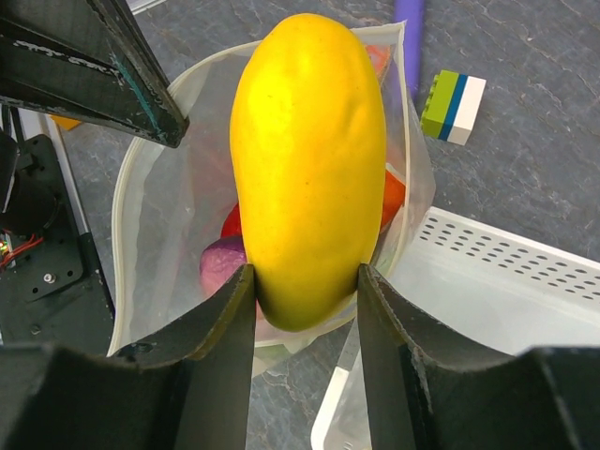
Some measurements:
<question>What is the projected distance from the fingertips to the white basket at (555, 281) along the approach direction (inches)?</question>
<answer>About 4 in</answer>
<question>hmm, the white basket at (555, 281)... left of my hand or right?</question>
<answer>Right</answer>
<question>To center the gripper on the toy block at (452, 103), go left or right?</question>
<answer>Right</answer>
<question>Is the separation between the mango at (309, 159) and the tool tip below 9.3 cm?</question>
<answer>Yes</answer>
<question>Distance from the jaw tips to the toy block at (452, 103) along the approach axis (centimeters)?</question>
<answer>About 28 cm</answer>
